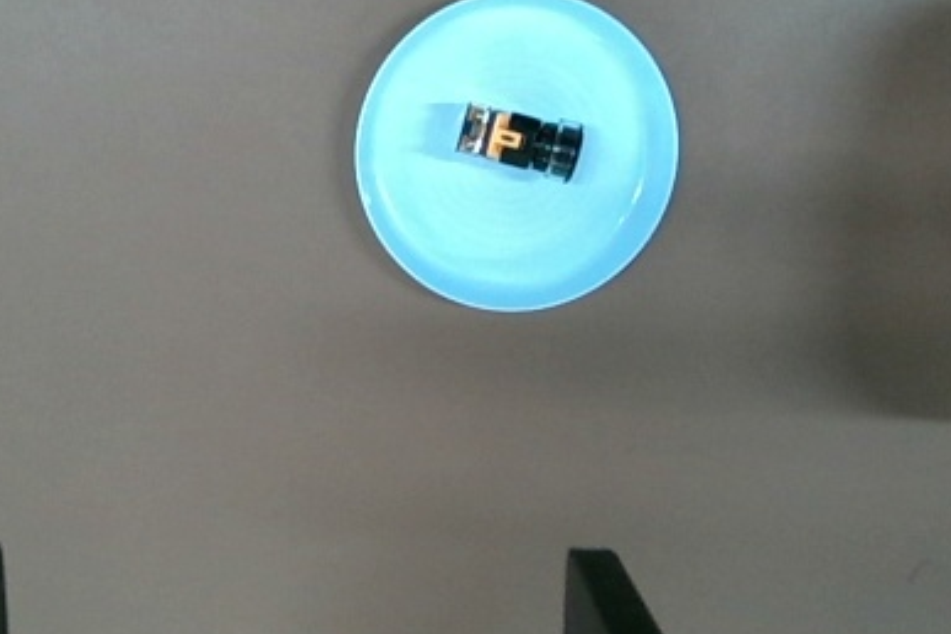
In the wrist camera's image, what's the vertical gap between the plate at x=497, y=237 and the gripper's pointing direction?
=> 2.9 centimetres up.
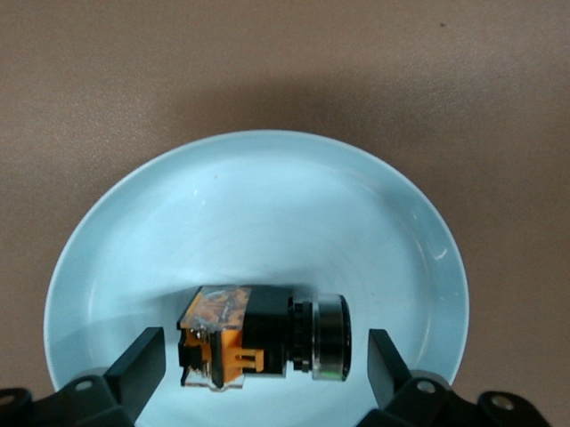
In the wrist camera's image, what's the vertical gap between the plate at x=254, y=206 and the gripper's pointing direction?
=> 6.8 centimetres up.
